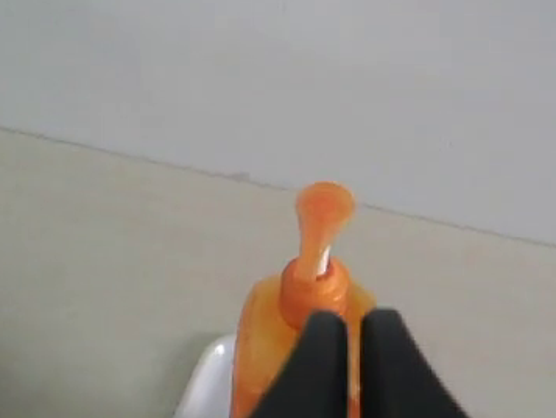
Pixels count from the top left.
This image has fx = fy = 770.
depth from camera for the orange soap bottle at pixel column 274, row 332
Answer:
40.7 centimeters
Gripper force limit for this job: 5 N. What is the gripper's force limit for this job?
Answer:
The gripper's force limit is 5 N.
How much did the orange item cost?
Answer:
The photo doesn't show a price, so I can't tell.
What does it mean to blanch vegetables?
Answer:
Boil briefly, then cool in ice water
How far is the point at column 2, row 258 from where the picture was taken?
Answer:
73.6 centimeters
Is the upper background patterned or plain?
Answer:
Plain
Give me the range from the camera to the point at column 134, row 192.
Answer:
80.6 centimeters
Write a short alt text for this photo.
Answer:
An orange bottle with a pump-like top stands near dark gripper fingers, in front of a pale background.
Looking at this photo, what's the depth of the point at column 380, row 198?
Answer:
78.5 centimeters
